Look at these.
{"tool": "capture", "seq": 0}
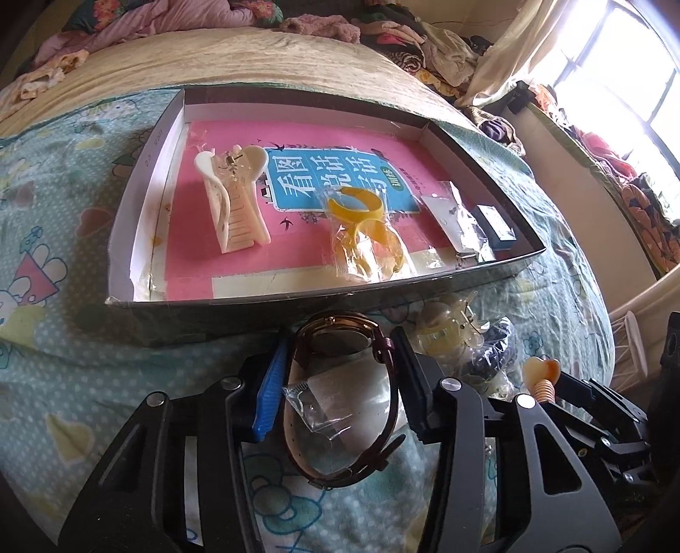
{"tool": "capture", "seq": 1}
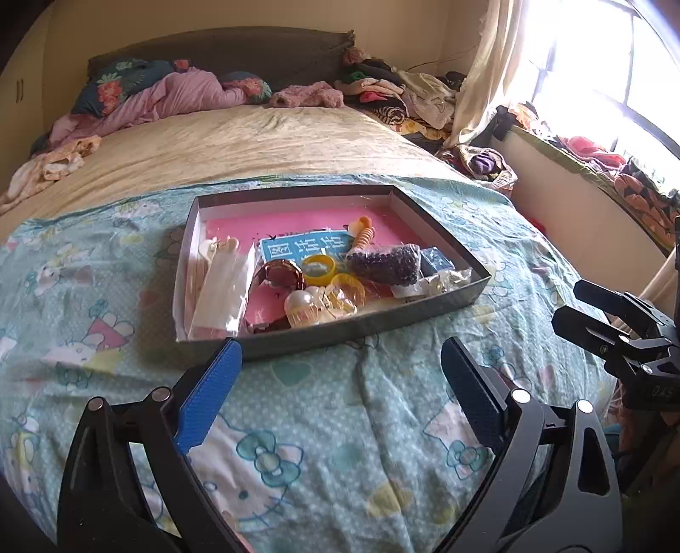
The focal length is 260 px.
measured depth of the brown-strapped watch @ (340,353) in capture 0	11.7 centimeters.
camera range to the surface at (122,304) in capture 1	19.2 centimeters.
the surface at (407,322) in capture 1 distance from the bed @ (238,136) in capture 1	69.7 centimeters.
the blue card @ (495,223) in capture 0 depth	19.4 centimeters.
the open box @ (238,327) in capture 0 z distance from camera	9.8 centimeters.
